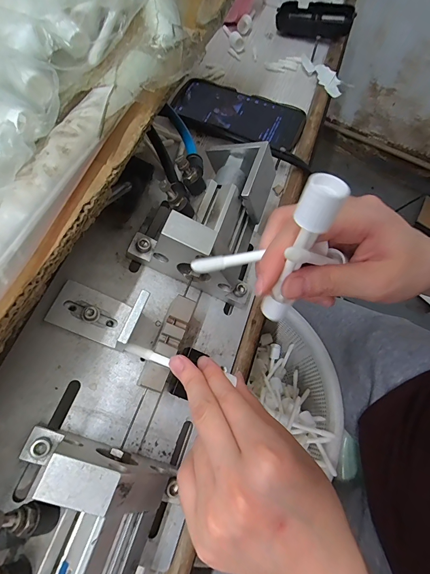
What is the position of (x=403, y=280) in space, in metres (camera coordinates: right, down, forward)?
(0.111, -0.004, 0.181)

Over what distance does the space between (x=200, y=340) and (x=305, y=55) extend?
1.484ft

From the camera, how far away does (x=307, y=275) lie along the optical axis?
6.94 inches

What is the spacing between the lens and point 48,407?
21.6cm

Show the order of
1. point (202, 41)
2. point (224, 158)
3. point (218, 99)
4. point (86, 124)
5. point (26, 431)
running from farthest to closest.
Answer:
1. point (218, 99)
2. point (224, 158)
3. point (202, 41)
4. point (26, 431)
5. point (86, 124)

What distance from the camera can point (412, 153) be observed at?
124.1cm

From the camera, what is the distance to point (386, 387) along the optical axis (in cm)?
38.7

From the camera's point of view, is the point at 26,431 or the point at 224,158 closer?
the point at 26,431

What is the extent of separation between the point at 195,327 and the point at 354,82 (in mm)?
1477

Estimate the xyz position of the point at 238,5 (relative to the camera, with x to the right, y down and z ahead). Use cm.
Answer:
(3.5, -41.7, 45.9)

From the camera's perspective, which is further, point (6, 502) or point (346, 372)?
point (346, 372)

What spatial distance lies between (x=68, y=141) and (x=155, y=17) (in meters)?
0.127

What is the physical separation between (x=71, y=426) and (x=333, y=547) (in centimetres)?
17.5

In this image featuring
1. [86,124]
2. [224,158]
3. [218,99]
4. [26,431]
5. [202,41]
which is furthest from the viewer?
[218,99]

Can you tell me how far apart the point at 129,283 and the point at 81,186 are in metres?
0.093

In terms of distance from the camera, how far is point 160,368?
214 millimetres

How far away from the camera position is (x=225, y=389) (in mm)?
191

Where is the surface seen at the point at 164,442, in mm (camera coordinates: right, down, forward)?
(-38, 118, 233)

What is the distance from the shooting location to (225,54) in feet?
1.501

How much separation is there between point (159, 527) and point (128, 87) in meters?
0.300

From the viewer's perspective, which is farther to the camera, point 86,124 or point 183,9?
point 183,9

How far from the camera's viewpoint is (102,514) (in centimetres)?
15.3

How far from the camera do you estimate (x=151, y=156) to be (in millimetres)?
370
